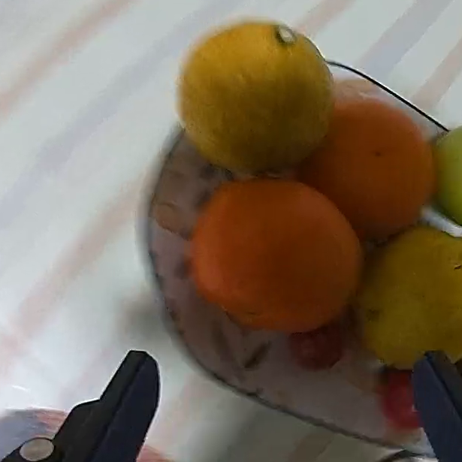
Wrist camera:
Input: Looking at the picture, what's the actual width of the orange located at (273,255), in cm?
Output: ~6.3 centimetres.
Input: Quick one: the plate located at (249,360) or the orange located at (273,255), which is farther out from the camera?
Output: The plate.
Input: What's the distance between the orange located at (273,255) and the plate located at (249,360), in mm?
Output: ~62 millimetres.
